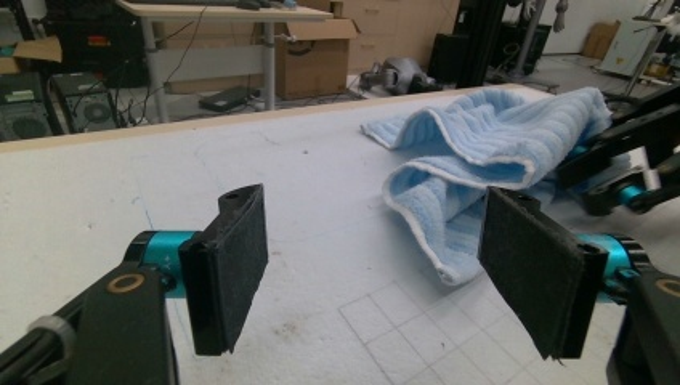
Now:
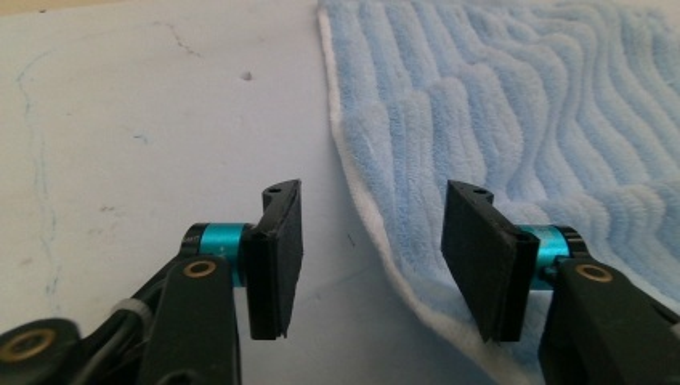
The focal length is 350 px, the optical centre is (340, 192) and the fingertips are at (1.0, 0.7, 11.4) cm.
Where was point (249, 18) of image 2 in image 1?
[300, 129]
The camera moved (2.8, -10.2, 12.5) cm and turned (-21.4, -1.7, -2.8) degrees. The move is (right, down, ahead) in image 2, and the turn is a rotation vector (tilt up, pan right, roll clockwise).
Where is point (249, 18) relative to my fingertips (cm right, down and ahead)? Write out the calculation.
In image 1: (300, 129)
Lens distortion: small
With the camera's turn undone = (300, 129) rotated by (21.4, 1.7, 2.8) degrees = (312, -25)
Parallax in x = 312 - 249 = 63 px
Pixels from centre = 312 - 340 = -28 px
Depth = (focal length · move right - pixels from centre · move ahead) / parallax = (350 · 2.8 - (-28) · 12.5) / 63 = (980 - (-350)) / 63 = 1330 / 63 = 21.1 cm
Right of the camera = (x - centre x) · depth / focal length = (249 - 340) · 21.1 / 350 = -5.5 cm
Down from the camera = (y - centre y) · depth / focal length = (18 - 192) · 21.1 / 350 = -10.5 cm
Offset = (right, down, depth) - fingertips = (-5.5, -10.5, 21.1) - (1.0, 0.7, 11.4) = (-6.5, -11.2, 9.7) cm
Is that point where the fingertips would close? no
